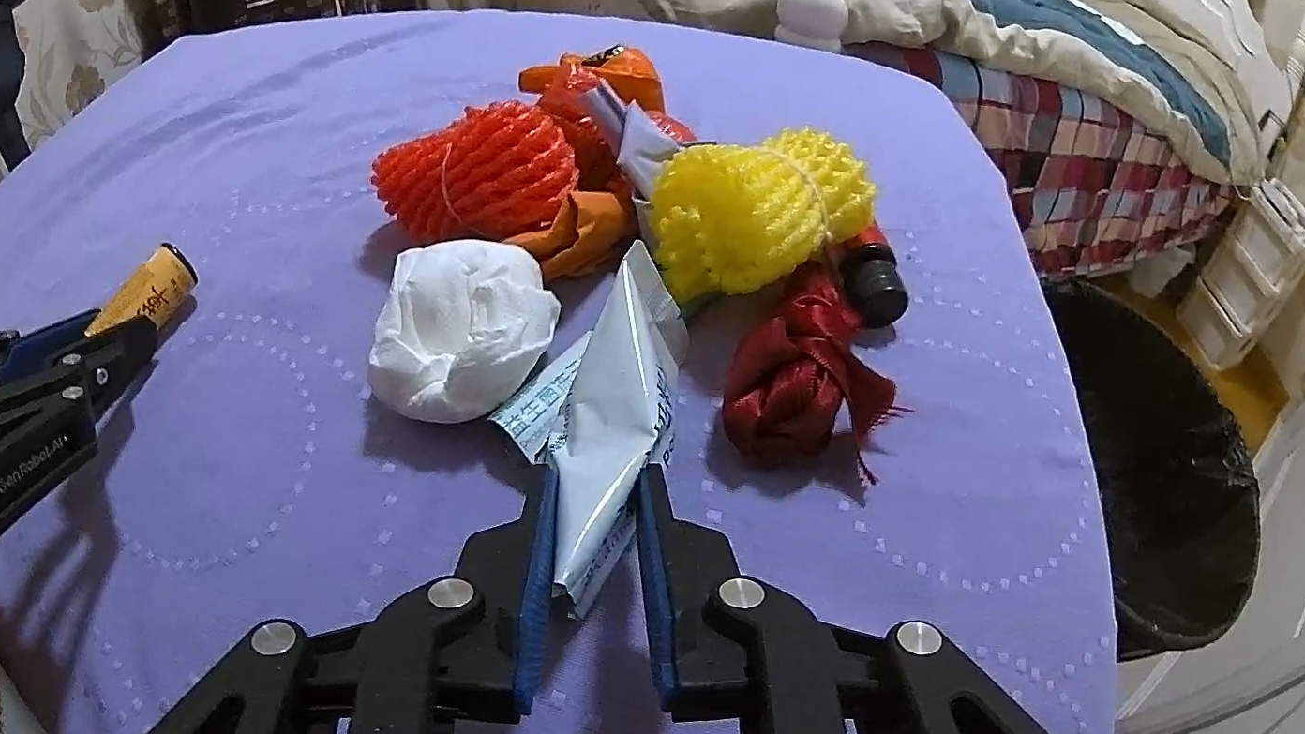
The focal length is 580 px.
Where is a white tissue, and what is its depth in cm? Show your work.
Pixel: (469, 314)
Edge pixels: (437, 422), (489, 242)
Apparent size = √((489 - 437)² + (422 - 242)²) = 187 px
Actual size ≈ 5.1 cm
Depth = focal length × actual size / apparent size = 580 × 5.1 / 187 = 15.8 cm
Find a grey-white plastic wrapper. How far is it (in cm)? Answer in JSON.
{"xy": [609, 432], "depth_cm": 12.3}
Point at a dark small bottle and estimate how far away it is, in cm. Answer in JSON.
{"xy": [865, 259], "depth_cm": 18.4}
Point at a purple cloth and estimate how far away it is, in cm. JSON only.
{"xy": [250, 487], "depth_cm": 14.4}
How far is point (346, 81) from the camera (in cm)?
33.4
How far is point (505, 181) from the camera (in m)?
0.178
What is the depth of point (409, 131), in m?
0.278
